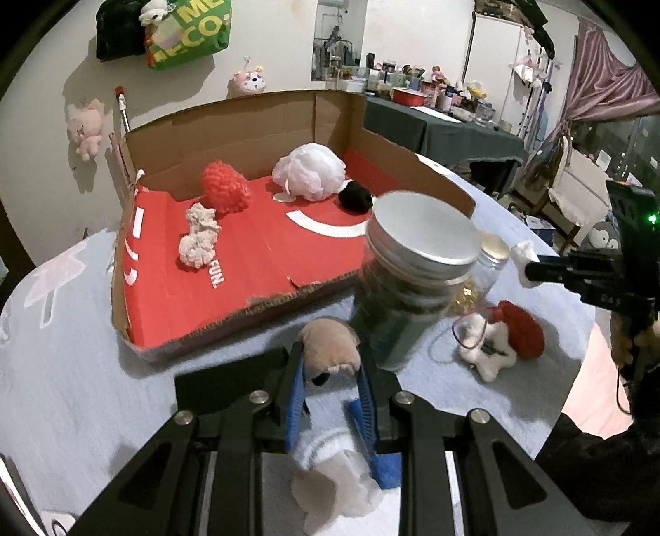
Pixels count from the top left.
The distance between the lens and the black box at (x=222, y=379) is 11.5 centimetres.
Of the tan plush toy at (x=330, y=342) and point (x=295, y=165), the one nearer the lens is the tan plush toy at (x=330, y=342).
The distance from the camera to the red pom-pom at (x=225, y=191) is 26.9 centimetres.
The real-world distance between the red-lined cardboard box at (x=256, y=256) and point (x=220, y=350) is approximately 10.6 centimetres.
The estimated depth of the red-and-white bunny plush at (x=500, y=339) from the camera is 19.5 centimetres.
